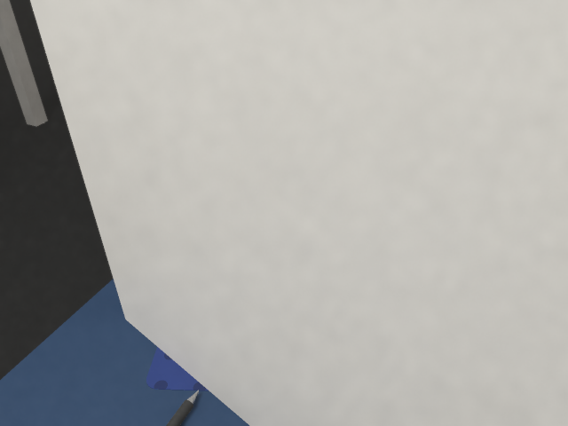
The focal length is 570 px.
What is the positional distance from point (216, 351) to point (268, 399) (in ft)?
0.222

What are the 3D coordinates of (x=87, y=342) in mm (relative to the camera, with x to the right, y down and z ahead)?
(-222, 146, 647)

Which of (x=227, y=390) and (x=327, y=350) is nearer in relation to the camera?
(x=327, y=350)

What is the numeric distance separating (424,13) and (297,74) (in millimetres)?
81

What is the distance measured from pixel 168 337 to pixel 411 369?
1.090 feet

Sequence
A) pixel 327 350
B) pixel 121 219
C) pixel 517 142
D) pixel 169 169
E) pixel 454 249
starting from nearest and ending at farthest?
pixel 517 142, pixel 454 249, pixel 327 350, pixel 169 169, pixel 121 219

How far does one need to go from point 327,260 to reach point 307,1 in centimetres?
14.8

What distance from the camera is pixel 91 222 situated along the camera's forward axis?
195.8 centimetres

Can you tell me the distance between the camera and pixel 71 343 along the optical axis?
648 mm

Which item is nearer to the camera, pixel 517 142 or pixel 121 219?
pixel 517 142

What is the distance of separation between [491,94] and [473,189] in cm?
4.3

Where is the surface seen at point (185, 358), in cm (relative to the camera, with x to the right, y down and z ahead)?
(-10.0, 14.8, 58.7)

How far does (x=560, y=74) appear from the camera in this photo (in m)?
0.197

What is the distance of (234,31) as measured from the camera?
0.306 meters

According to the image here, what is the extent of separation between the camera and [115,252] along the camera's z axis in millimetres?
593

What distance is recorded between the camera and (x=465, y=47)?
0.711ft

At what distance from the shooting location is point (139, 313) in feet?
2.057

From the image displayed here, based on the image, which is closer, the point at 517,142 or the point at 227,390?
the point at 517,142

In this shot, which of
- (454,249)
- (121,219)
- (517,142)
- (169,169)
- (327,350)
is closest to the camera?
(517,142)

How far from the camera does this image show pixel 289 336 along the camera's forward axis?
41.3 cm

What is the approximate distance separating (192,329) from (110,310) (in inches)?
7.54

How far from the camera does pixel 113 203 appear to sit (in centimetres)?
53.7

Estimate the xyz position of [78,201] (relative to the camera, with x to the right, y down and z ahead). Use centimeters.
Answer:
(-74.2, -4.3, 207.4)
